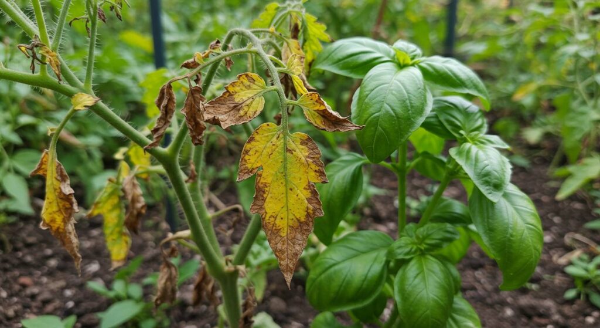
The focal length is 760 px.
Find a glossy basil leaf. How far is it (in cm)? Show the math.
Pixel: (509, 233)
Edges: (476, 188), (526, 281)
Size in pixels = √((526 − 476)² + (281 − 188)²) = 106 px
True size ≈ 5.6 cm
Distance = focal length × true size ÷ size in pixels = 760 × 5.6 ÷ 106 = 40.2 cm
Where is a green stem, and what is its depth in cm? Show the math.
Pixel: (401, 187)
Edges: (399, 235), (402, 143)
Size in pixels = √((402 − 399)² + (235 − 143)²) = 92 px
True size ≈ 5.7 cm
Distance = focal length × true size ÷ size in pixels = 760 × 5.7 ÷ 92 = 47.1 cm
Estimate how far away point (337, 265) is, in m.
0.442
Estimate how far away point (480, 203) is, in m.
0.409
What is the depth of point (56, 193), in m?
0.391
